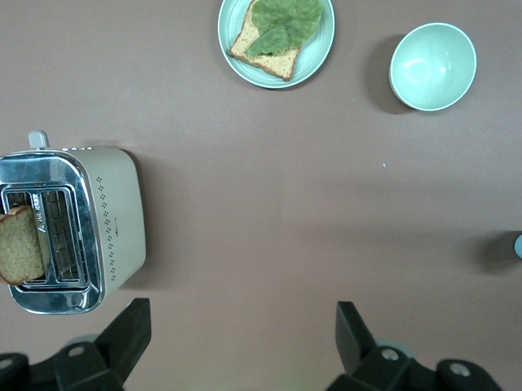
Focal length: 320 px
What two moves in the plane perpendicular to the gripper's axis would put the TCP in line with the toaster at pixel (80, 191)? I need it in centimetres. 24.7 centimetres to the left, 4.9 centimetres up
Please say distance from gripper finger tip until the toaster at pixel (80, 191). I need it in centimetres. 37.7 centimetres
